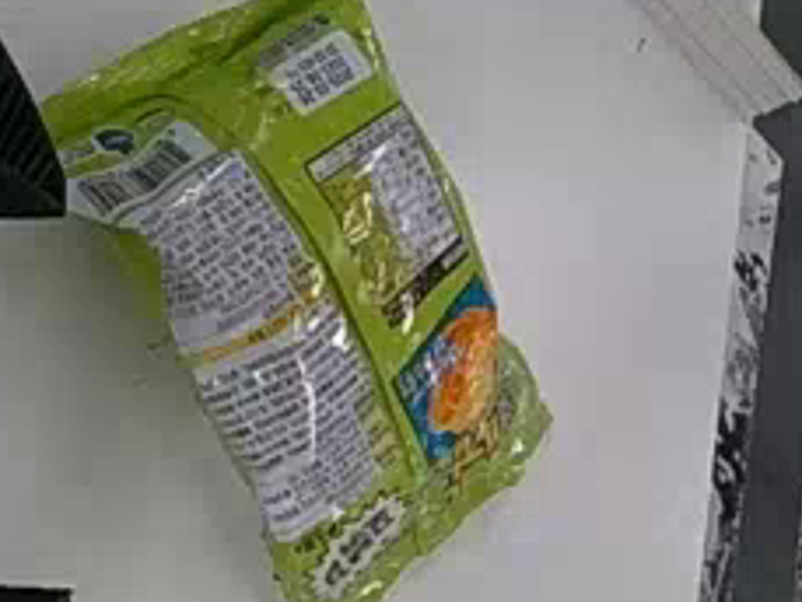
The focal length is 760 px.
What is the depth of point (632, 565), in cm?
44.6
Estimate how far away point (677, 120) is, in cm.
52.9
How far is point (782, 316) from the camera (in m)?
2.204
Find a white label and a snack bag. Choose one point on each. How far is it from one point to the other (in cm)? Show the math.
White label: pixel (327, 71), depth: about 26.6 cm
Snack bag: pixel (253, 166), depth: about 25.0 cm
Offset across the image: about 4.5 cm
Depth offset = 26.6 - 25.0 = 1.6 cm
Straight-line distance = sqrt(offset across the image^2 + depth offset^2) = sqrt(4.5^2 + 1.6^2) = 4.8 cm
